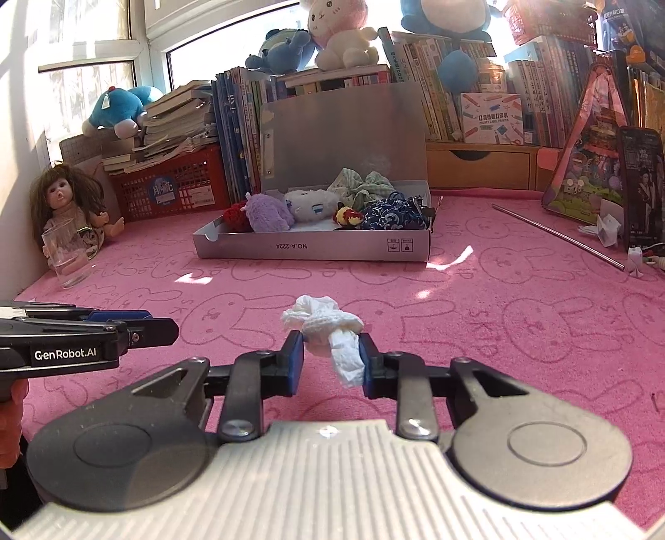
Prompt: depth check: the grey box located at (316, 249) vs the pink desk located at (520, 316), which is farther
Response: The grey box.

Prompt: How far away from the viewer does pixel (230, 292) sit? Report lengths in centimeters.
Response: Approximately 31.1 cm.

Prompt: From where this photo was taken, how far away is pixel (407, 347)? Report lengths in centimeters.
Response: Approximately 21.1 cm.

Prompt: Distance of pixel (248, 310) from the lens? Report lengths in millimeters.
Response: Approximately 277 mm.

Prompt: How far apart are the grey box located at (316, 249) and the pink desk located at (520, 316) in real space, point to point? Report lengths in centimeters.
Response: Approximately 21.9 cm.

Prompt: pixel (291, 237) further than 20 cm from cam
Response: Yes.

